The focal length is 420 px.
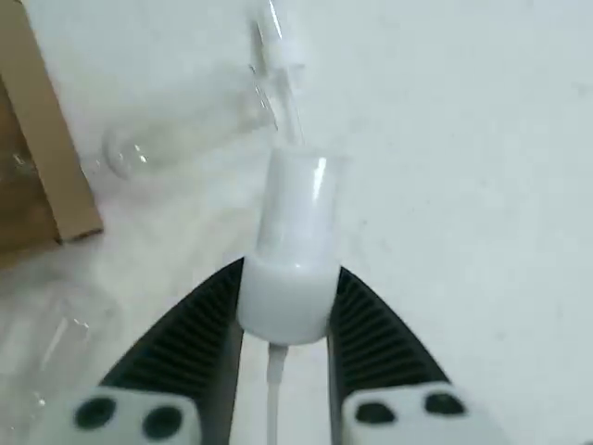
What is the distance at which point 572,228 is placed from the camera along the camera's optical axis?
0.269 metres

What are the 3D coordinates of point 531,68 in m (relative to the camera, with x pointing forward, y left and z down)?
(0.260, -0.141, -0.096)

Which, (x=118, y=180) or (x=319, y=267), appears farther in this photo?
(x=118, y=180)

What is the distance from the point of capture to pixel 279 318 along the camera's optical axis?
115 mm

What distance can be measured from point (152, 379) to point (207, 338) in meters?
0.017

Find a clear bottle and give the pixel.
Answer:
[180, 130]

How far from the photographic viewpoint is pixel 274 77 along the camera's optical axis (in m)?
0.267

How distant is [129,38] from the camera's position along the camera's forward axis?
0.265m

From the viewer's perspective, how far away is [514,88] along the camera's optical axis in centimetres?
26.2

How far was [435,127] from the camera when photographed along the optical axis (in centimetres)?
26.3

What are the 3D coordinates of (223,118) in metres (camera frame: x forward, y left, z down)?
(0.271, 0.052, -0.068)

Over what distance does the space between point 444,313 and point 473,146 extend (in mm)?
110

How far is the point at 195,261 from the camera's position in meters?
0.279

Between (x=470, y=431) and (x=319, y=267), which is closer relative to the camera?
(x=470, y=431)

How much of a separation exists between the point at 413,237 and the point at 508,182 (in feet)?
0.226

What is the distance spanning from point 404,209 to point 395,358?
0.185 m

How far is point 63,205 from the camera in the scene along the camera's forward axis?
24.6cm

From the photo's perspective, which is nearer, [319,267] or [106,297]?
[319,267]
